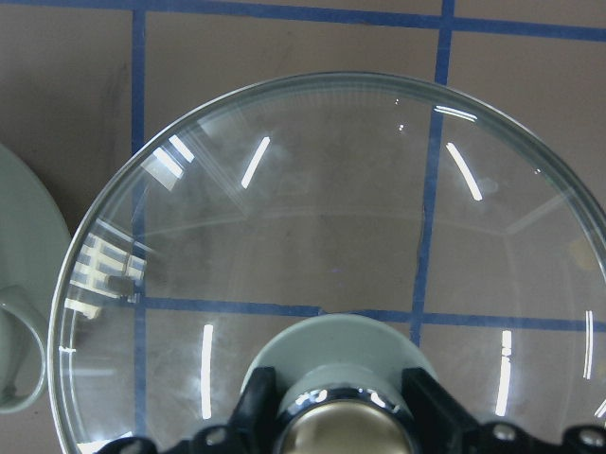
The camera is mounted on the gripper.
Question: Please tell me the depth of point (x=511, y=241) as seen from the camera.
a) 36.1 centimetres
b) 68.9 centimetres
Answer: a)

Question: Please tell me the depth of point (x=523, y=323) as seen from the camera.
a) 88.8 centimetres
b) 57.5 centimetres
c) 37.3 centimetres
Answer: c)

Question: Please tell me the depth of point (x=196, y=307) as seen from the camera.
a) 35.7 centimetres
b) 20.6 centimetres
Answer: a)

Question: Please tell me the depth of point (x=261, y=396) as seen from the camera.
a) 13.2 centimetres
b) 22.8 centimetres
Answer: a)

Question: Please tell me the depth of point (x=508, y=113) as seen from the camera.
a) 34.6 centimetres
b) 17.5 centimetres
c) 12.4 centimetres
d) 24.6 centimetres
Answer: a)

